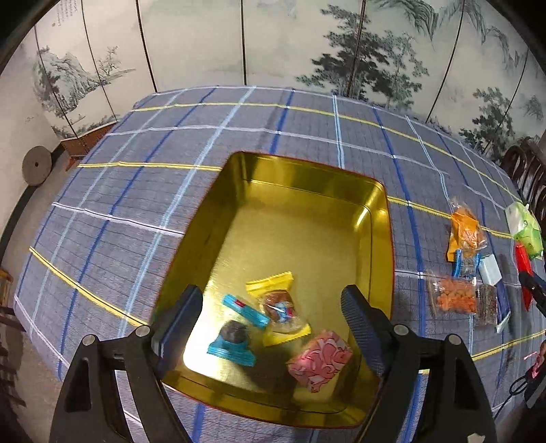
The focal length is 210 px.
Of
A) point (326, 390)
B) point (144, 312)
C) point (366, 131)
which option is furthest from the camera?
point (366, 131)

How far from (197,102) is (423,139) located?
0.538m

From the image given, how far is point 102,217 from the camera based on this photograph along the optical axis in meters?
0.234

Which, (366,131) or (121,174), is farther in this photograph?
(366,131)

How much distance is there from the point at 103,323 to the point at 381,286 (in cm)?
28.9

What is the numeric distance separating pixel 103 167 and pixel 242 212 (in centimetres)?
31.5

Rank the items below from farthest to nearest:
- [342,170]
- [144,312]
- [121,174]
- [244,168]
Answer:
[121,174], [244,168], [342,170], [144,312]

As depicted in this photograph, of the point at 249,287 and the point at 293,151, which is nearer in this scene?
the point at 249,287

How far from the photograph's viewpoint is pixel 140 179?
0.270m

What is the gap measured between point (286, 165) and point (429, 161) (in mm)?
317

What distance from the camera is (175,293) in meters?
0.160

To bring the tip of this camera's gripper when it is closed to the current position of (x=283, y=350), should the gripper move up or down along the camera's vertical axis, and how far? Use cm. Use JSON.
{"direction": "down", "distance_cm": 6.9}

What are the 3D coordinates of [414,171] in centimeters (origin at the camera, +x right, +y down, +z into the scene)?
(24.5, -10.3, 29.1)

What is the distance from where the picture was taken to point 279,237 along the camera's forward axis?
22.2cm

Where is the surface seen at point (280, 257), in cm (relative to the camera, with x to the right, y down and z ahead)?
(0.9, 2.6, 21.1)

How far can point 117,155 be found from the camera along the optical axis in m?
0.309

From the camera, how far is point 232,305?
0.538ft

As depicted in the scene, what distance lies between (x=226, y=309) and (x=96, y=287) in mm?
170

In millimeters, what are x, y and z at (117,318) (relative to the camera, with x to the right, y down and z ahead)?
(-166, 94, 166)

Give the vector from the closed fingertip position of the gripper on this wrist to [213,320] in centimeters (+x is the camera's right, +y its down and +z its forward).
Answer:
(-5.3, 4.7, 4.5)

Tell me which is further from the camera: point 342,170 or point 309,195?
point 309,195

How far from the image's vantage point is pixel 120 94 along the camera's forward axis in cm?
83.1

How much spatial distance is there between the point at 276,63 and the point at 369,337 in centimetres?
103.4

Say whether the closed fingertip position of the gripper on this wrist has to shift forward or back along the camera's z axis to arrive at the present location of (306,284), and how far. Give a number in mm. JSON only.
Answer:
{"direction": "forward", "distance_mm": 66}

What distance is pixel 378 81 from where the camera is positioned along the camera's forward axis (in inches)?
26.63

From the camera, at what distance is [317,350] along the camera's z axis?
0.460 ft

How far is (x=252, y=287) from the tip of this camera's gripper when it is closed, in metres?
0.051
